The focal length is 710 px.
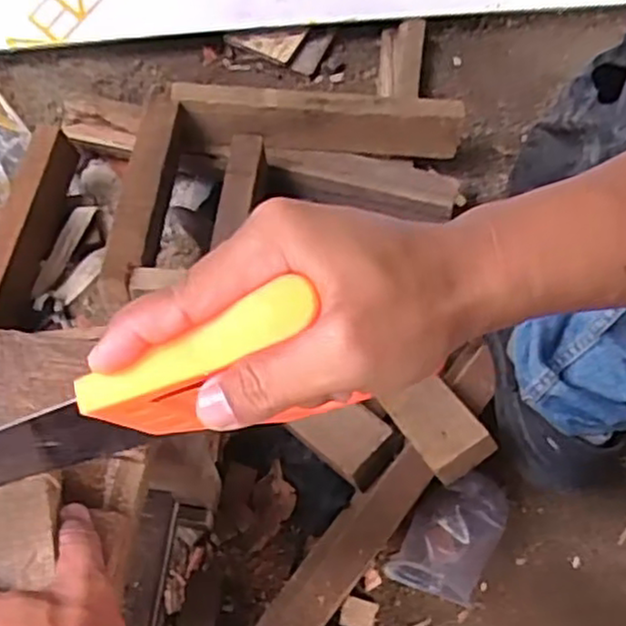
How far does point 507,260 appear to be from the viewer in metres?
0.263

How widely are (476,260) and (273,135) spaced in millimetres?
641

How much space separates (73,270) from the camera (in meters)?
0.871

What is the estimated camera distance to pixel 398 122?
2.865 ft

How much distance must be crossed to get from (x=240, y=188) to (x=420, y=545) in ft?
1.403

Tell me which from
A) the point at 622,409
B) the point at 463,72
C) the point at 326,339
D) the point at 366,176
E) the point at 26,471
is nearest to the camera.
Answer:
the point at 326,339

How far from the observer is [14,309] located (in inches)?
34.51

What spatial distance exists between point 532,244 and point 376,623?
568mm

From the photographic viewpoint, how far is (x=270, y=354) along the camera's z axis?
0.239 meters

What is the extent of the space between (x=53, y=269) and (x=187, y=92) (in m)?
0.254

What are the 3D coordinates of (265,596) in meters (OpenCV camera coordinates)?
(-0.051, 0.306, 0.729)

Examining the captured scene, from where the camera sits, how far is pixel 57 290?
0.839 meters

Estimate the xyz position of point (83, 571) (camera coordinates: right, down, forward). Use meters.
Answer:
(-0.108, 0.121, 0.316)

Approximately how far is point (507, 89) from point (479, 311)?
33.84 inches

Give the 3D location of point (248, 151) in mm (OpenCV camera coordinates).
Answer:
(-72, -171, 820)

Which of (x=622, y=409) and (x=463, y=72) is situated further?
(x=463, y=72)

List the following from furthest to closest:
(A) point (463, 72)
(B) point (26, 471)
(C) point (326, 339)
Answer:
(A) point (463, 72) > (B) point (26, 471) > (C) point (326, 339)

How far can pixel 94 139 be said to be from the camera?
914 mm

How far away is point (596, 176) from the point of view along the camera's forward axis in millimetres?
285

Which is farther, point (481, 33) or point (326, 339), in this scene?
point (481, 33)

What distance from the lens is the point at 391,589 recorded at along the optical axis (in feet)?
2.382

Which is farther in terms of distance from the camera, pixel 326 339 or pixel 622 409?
pixel 622 409

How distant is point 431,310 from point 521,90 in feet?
2.865
